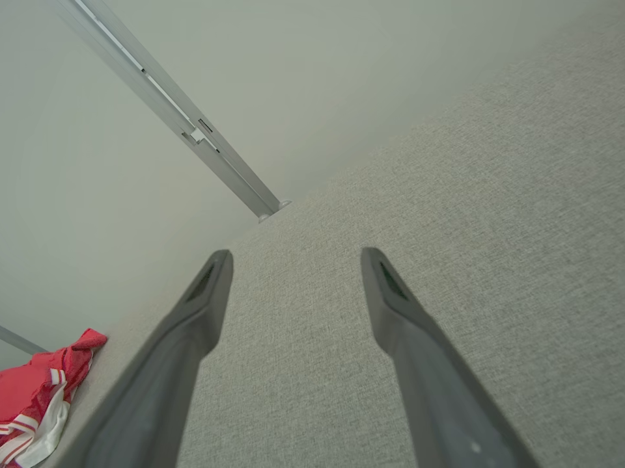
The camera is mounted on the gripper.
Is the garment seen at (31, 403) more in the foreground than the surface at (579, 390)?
No.

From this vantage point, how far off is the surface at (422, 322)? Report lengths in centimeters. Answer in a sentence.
In this image, the depth of the surface at (422, 322) is roughly 8.0 cm.

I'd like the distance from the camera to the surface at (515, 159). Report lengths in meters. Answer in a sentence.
The surface at (515, 159) lies at roughly 0.256 m from the camera.

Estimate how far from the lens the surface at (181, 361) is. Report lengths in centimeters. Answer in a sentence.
In this image, the depth of the surface at (181, 361) is roughly 6.8 cm.

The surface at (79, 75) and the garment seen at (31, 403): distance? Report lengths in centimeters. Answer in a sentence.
Taking depth into account, the surface at (79, 75) and the garment seen at (31, 403) are 58.8 cm apart.

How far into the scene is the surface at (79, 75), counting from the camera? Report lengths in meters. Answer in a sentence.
The surface at (79, 75) sits 0.587 m from the camera.

